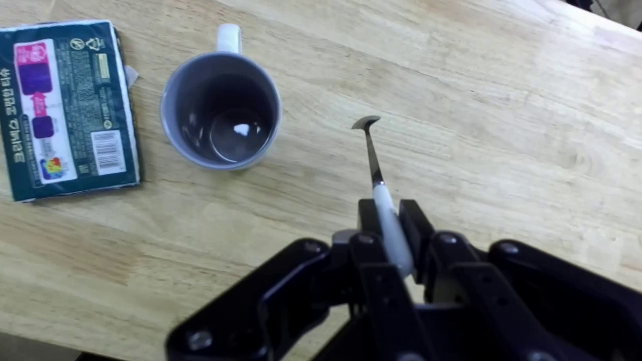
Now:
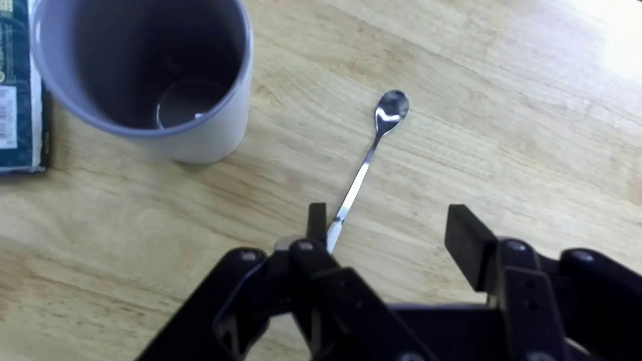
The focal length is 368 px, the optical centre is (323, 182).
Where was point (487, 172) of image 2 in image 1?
[449, 154]
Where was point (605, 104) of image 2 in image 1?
[540, 93]
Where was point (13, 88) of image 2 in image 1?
[118, 131]
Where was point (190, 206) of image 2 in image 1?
[238, 198]
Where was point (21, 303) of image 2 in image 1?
[137, 272]
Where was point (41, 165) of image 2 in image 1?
[140, 181]
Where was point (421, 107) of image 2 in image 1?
[397, 110]
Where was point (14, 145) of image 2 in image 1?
[124, 170]
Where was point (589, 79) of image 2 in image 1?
[527, 74]
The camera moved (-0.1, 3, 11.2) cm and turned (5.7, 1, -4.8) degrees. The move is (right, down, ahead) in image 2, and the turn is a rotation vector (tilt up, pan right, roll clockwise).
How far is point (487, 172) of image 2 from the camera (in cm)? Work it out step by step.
Same point in image 1: (449, 154)
Lens distortion: small
With the camera's turn undone = (449, 154) rotated by (-5.7, -1, 4.8) degrees = (442, 201)
Disparity in x = 442 - 487 = -45 px
Pixels from centre = 442 - 323 = 119 px
Depth = (focal length · move right - pixels from centre · move ahead) / disparity = (368 · (-0.1) - 119 · 11.2) / (-45) = (-36.8 - 1332.8) / (-45) = -1369.6 / (-45) = 30.4 cm
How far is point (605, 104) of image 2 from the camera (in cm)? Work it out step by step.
Same point in image 1: (540, 93)
Lens distortion: small
With the camera's turn undone = (540, 93) rotated by (-5.7, -1, 4.8) degrees = (533, 149)
Disparity in x = 533 - 605 = -72 px
Pixels from centre = 533 - 323 = 210 px
Depth = (focal length · move right - pixels from centre · move ahead) / disparity = (368 · (-0.1) - 210 · 11.2) / (-72) = (-36.8 - 2352) / (-72) = -2388.8 / (-72) = 33.2 cm
